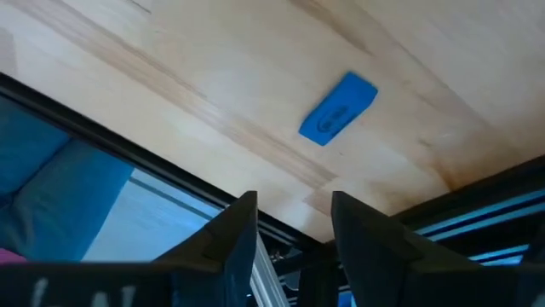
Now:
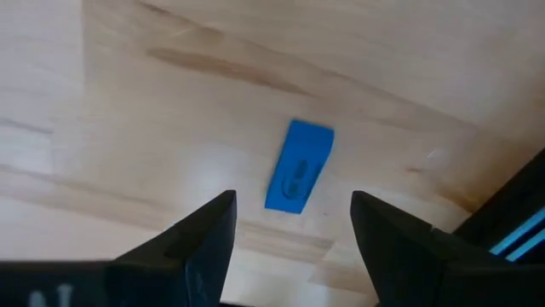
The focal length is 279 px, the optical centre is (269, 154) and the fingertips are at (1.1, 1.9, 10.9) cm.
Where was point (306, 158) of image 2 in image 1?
[347, 105]
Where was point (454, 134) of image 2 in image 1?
[468, 124]
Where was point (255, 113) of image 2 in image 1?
[322, 56]
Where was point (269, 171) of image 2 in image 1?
[312, 105]
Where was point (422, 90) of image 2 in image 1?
[461, 82]
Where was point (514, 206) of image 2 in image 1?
[485, 194]
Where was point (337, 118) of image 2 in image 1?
[385, 82]
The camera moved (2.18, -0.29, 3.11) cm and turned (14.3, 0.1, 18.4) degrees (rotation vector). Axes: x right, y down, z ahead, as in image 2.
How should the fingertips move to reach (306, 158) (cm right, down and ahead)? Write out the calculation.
Match in image 1: (347, 105)
Lens distortion: small
Corrected for the turn = (347, 105) rotated by (-14.3, -0.1, -18.4) degrees = (337, 152)
Disparity in x = 337 - 306 = 31 px
Pixels from centre = 337 - 269 = 68 px
Depth = (focal length * move right - pixels from centre * move ahead) / disparity = (279 * 2.18 - 68 * 3.11) / 31 = (608.22 - 211.48) / 31 = 396.74 / 31 = 12.8 cm
Right of the camera = (x - centre x) * depth / focal length = (306 - 269) * 12.8 / 279 = 1.7 cm
Down from the camera = (y - centre y) * depth / focal length = (158 - 154) * 12.8 / 279 = 0.2 cm
Offset = (right, down, depth) - fingertips = (1.7, 0.2, 12.8) - (1.1, 1.9, 10.9) = (0.6, -1.7, 1.9) cm
Between the fingers? no
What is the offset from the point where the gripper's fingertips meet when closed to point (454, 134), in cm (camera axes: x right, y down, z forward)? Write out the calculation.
Match in image 1: (468, 124)
Lens distortion: small
Corrected for the turn = (468, 124) rotated by (-14.3, -0.1, -18.4) degrees = (454, 133)
Disparity in y = 133 - 134 = -1 px, too small to triangulate
Depth by eye ~ 12.5 cm
Right of the camera = (x - centre x) * depth / focal length = (454 - 269) * 12.5 / 279 = 8.3 cm
Down from the camera = (y - centre y) * depth / focal length = (134 - 154) * 12.5 / 279 = -0.9 cm
Offset = (right, down, depth) - fingertips = (8.3, -0.9, 12.5) - (1.1, 1.9, 10.9) = (7.2, -2.8, 1.6) cm
Between the fingers? no
